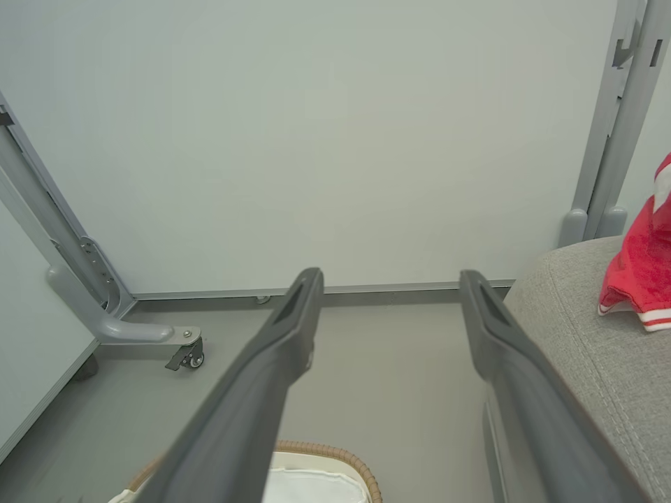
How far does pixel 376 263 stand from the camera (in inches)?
27.42

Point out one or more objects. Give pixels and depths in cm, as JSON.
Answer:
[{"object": "seat", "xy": [602, 364], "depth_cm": 22.7}]

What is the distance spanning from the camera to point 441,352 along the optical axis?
0.641 metres

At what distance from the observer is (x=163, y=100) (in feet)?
1.883

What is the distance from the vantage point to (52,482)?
594 millimetres

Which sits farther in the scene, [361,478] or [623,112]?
[623,112]

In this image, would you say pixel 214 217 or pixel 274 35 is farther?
pixel 214 217

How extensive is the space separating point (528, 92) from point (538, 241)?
273 millimetres

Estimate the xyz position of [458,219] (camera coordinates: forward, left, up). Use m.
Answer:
(0.609, -0.226, 0.058)

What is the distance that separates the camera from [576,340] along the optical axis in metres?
0.254

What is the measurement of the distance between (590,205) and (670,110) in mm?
180

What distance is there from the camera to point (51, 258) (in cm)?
65.6

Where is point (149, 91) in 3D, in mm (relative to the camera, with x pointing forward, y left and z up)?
(570, 292, 252)

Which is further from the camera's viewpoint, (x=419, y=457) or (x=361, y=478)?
(x=419, y=457)

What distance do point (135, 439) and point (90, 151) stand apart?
513 mm

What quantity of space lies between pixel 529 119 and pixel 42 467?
99.5cm

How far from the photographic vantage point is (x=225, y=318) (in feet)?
2.778

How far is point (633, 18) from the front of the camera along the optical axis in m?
0.401
